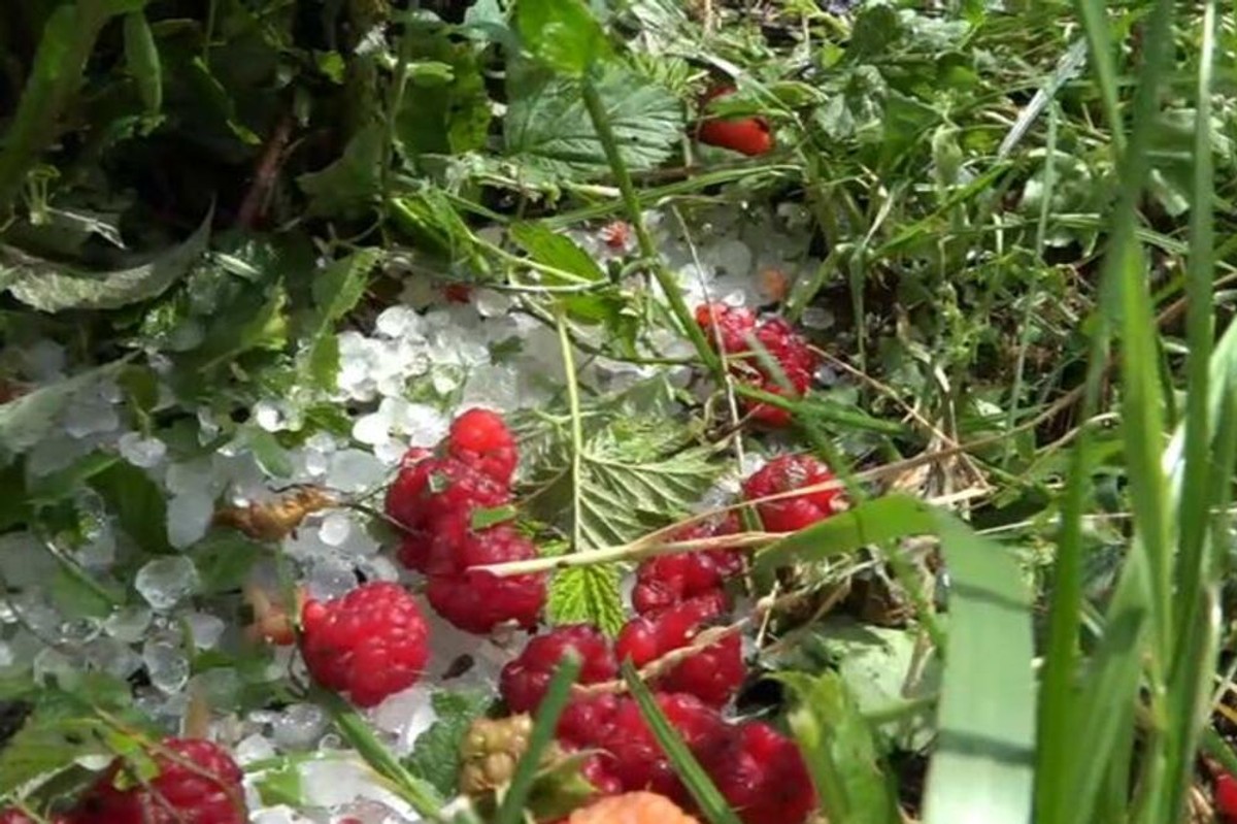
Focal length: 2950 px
In this image, is the brown twig at (265,174) over 20 cm away from the camera? (Y/N)
Answer: Y
How much distance separates the camera from the raspberry at (365,643)?
Answer: ~47.7 cm
Not the pixel distance, the real one: how far is the raspberry leaf at (623,481) from the cluster of raspberries at (687,679)?
Answer: ~5.3 cm
Estimate the depth separation of the cluster of raspberries at (687,679) relative to the grass blade at (983,688).
Answer: ~10.8 cm
Find the distance between the surface at (1036,228) and the camera.
Answer: ~59.2 cm
